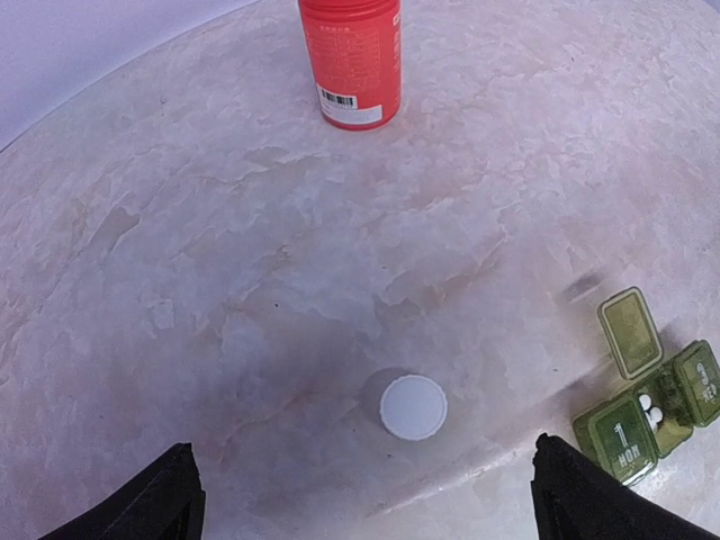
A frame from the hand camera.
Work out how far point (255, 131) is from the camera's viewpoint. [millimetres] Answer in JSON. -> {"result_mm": 245}
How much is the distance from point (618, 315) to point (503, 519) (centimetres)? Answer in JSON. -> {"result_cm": 11}
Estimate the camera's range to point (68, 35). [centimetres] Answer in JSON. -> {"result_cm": 27}
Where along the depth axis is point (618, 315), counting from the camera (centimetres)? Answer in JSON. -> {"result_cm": 16}
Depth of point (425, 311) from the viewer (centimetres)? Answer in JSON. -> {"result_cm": 19}
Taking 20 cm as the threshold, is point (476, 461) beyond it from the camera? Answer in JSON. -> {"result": false}
